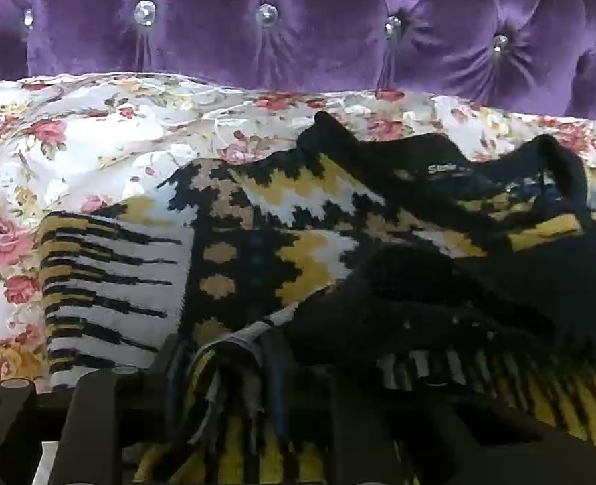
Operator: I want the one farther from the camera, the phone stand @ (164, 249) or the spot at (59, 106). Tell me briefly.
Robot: No phone stand in view, so I can't say.
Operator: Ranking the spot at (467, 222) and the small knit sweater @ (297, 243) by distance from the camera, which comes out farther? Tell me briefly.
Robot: The spot at (467, 222), I'd say.
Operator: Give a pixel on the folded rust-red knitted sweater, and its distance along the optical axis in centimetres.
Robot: I don't see a folded rust-red knitted sweater.
